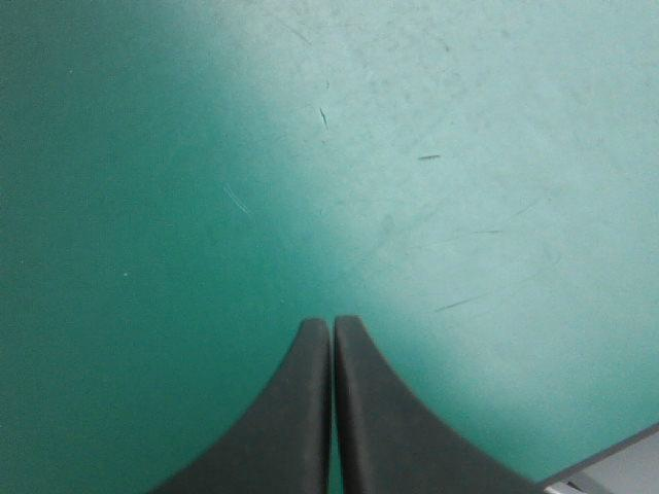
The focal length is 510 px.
| the spot at (278, 469) to the spot at (87, 379) straight line (cm) | 18 |
| the spot at (278, 469) depth estimate (cm) | 6 |
| depth to the spot at (536, 21) (cm) | 22 |
| the spot at (87, 379) z-depth (cm) | 22 |
| the spot at (640, 250) depth from viewpoint (cm) | 20 |
| the spot at (640, 250) to the spot at (536, 21) straight line (cm) | 11 |
| sensor-to-spot at (162, 215) distance (cm) | 23 |
| viewer distance to the spot at (114, 90) (cm) | 25 |
